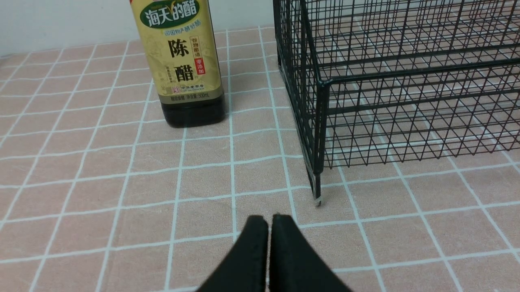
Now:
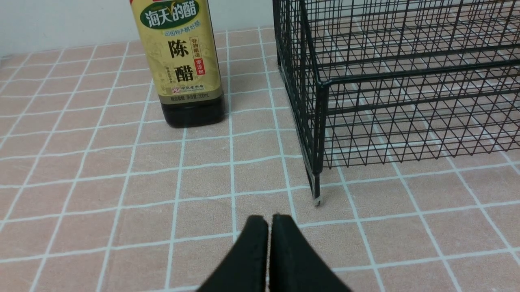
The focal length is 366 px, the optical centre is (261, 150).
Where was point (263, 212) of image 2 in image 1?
[264, 213]
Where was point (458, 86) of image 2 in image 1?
[459, 85]
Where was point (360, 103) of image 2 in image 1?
[361, 102]
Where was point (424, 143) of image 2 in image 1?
[425, 143]
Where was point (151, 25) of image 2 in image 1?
[151, 24]
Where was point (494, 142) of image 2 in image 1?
[496, 141]
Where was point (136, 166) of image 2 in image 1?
[136, 166]
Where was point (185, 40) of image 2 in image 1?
[185, 40]
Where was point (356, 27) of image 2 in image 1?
[357, 27]
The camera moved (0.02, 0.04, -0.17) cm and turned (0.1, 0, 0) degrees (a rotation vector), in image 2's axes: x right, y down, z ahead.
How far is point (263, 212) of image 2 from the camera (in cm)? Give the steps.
Match in image 1: (264, 213)
Lens distortion: small
Corrected for the turn = (264, 213) rotated by (-0.1, 0, 0) degrees = (264, 214)
Parallax in y = 214 - 212 = 2 px, too small to triangulate
Depth ~ 28.5 cm
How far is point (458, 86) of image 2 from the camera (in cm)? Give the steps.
Match in image 1: (459, 85)
Lens distortion: small
Corrected for the turn = (459, 85) rotated by (-0.1, 0, 0) degrees = (459, 86)
Parallax in x = 459 - 458 = 1 px, too small to triangulate
Depth ~ 40.5 cm
